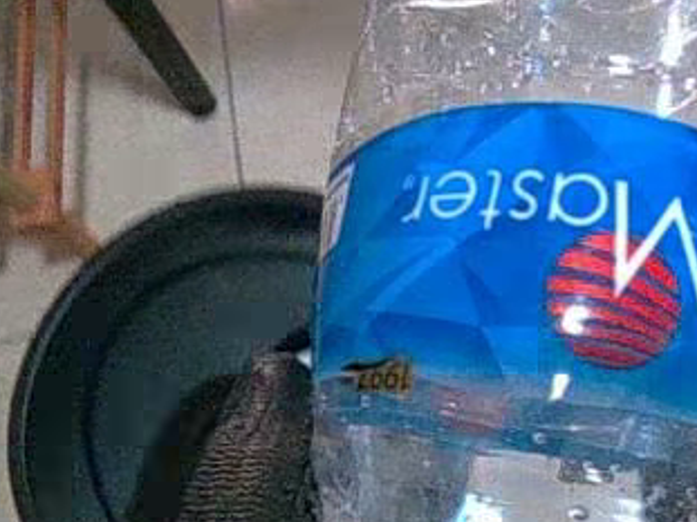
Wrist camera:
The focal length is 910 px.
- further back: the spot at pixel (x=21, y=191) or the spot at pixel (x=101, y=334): The spot at pixel (x=21, y=191)
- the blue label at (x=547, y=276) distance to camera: 68 millimeters
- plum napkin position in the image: Can't see any plum napkin
